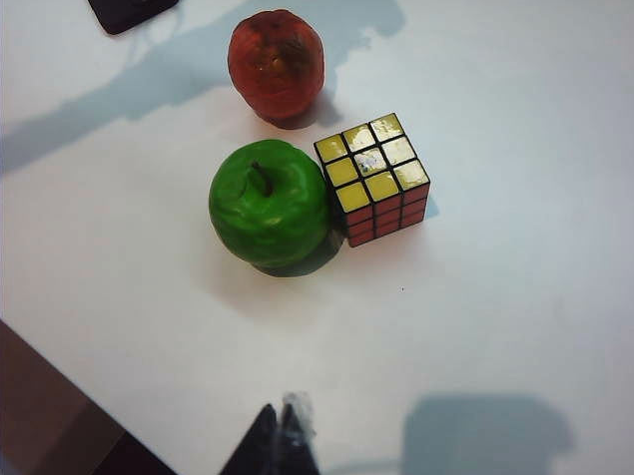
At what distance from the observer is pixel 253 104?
1.161 ft

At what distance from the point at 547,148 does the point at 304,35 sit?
19.5 centimetres

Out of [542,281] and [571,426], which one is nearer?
[571,426]

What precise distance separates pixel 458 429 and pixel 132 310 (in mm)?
233

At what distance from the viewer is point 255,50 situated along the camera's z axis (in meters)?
0.317

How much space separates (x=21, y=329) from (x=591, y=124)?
17.53 inches

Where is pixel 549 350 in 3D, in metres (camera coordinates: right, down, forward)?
(0.146, 0.071, 0.284)

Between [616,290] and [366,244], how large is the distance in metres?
0.163

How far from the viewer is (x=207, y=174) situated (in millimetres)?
364

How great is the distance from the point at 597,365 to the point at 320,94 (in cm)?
27.9

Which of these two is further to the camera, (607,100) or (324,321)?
(607,100)

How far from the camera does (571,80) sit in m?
0.352

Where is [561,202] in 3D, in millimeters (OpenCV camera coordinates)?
(172, -25, 318)

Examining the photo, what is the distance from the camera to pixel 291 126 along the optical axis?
0.370 metres

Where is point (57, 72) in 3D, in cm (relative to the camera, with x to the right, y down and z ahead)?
(-24.0, -15.3, 42.5)

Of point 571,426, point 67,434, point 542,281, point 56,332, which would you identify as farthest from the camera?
point 67,434

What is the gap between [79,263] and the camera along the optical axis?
34.8cm

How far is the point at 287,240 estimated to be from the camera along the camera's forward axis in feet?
0.896

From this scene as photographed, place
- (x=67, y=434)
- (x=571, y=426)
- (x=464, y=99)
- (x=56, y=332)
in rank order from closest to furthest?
1. (x=571, y=426)
2. (x=56, y=332)
3. (x=464, y=99)
4. (x=67, y=434)

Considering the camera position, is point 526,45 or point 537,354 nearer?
point 537,354

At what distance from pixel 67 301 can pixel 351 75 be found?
0.284m

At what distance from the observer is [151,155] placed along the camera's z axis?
37.7 cm

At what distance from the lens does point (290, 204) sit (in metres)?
0.269
